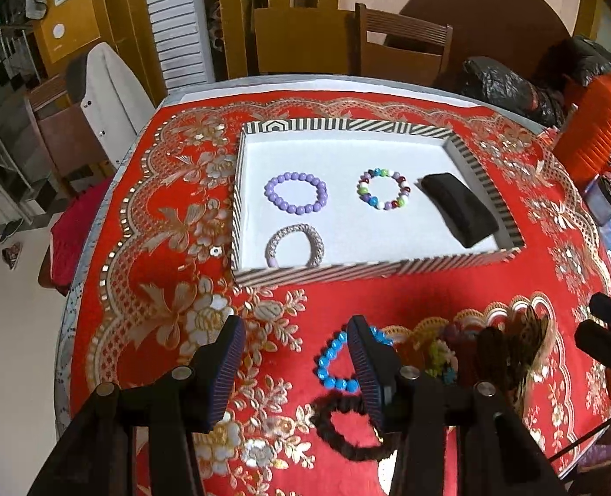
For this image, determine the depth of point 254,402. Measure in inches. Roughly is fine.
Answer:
7 inches
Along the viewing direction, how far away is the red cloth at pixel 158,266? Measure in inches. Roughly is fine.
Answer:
10 inches
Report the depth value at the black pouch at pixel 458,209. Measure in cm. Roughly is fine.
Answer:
28 centimeters
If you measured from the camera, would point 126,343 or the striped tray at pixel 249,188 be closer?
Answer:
point 126,343
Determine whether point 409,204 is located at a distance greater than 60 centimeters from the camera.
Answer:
no
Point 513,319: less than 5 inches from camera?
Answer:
no
